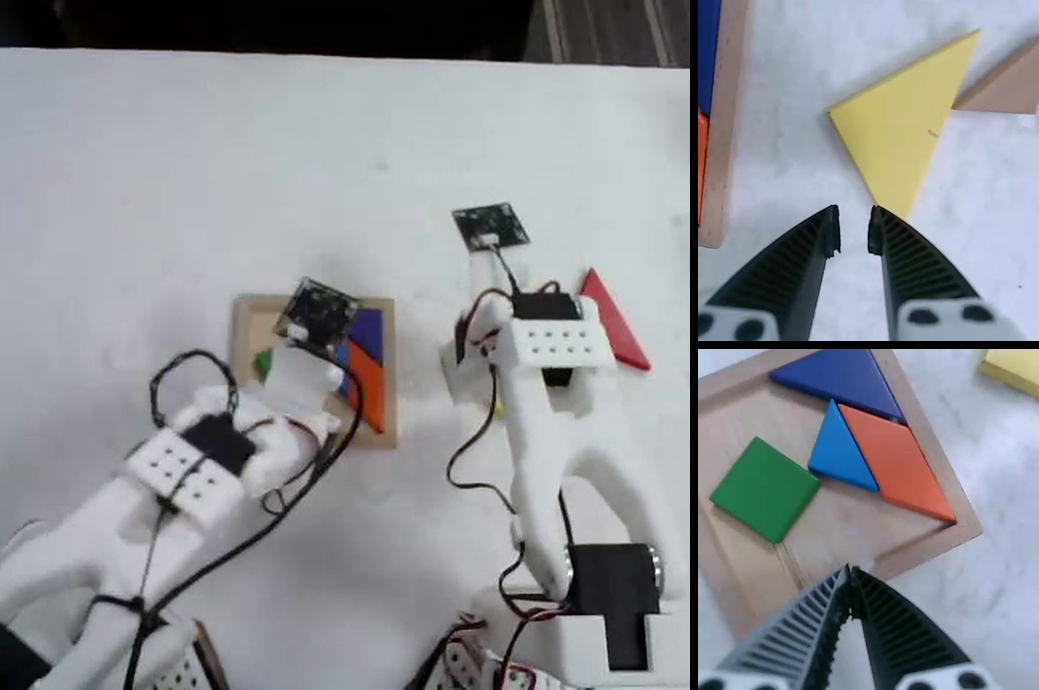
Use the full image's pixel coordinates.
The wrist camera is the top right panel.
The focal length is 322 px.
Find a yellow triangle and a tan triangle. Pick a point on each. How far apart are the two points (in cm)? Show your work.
Yellow triangle: at (908, 134), depth ~ 13.5 cm
Tan triangle: at (1015, 81), depth ~ 12.6 cm
Gap across the image ~ 4.4 cm
Depth gap = 13.5 - 12.6 = 0.9 cm
Straight-line distance = sqrt(gap across the image**2 + depth gap**2) = sqrt(4.4**2 + 0.9**2) = 4.5 cm
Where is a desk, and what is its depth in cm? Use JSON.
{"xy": [802, 43], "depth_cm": 13.1}
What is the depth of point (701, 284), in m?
0.17
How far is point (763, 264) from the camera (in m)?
0.10
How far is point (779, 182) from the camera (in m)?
0.15
